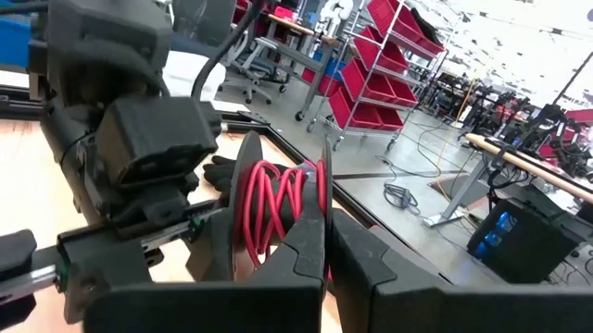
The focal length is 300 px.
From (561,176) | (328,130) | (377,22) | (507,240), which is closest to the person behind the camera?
(561,176)

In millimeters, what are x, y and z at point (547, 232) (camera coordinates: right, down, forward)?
(1570, 408, 1868)

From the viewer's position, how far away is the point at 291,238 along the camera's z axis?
7.8cm

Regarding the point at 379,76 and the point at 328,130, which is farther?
the point at 328,130

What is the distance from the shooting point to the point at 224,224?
19.5 cm

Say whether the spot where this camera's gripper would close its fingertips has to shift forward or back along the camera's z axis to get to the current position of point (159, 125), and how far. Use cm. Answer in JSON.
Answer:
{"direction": "forward", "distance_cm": 4.4}

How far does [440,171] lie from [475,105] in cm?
218.9

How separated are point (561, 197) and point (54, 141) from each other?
2.655 m

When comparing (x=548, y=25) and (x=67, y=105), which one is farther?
(x=548, y=25)

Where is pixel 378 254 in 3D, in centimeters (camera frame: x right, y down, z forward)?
(1.9, 2.0, 7.0)

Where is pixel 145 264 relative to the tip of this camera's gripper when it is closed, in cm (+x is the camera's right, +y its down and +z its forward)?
(-9.0, 3.2, 4.6)

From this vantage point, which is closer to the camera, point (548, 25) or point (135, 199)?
point (135, 199)

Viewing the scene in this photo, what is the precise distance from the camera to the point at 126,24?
0.163 meters

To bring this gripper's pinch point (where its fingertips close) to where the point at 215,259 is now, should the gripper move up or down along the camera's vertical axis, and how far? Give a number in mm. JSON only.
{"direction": "down", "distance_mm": 38}

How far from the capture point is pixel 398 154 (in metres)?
3.887

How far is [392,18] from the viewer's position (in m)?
2.690

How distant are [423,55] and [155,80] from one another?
368.5 centimetres

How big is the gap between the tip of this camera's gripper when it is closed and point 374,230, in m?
0.300

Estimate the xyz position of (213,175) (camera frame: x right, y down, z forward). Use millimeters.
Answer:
(-122, 11, 435)

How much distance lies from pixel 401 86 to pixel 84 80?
3.733 m

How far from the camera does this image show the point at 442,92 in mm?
5516

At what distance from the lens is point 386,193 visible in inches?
104.14

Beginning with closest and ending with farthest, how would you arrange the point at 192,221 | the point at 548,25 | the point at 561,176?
the point at 192,221, the point at 561,176, the point at 548,25

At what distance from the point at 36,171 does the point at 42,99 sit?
0.538 ft

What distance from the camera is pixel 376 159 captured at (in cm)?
335.5

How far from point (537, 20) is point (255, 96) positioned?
4.300 metres

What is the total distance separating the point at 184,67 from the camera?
5.084 feet
